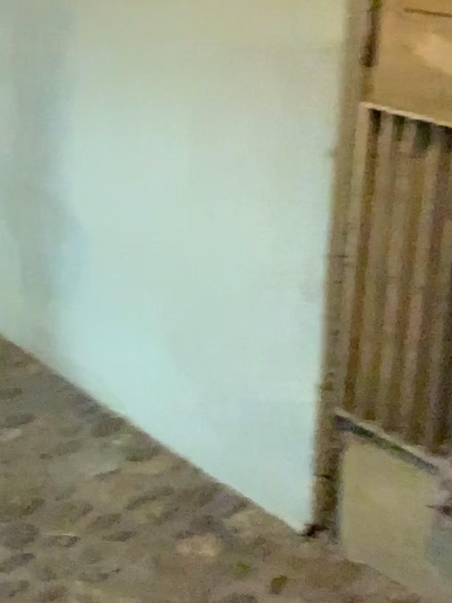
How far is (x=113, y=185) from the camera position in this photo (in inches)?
112

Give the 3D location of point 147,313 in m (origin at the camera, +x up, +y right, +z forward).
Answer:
(-0.03, -0.19, 2.81)

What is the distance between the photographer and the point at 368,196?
216 cm

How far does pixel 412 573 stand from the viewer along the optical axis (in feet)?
7.43

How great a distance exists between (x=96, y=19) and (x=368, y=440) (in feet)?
3.91

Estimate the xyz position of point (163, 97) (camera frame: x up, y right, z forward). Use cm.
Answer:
(45, -14, 258)

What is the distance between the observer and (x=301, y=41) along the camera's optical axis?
2.15 m

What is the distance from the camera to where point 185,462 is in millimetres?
2761

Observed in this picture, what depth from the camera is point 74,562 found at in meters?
2.39

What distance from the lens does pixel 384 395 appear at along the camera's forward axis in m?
2.25

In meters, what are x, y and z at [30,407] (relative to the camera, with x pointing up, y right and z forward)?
(-0.27, -0.51, 3.08)

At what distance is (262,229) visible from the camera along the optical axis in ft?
7.78

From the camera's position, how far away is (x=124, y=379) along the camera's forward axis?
2954mm
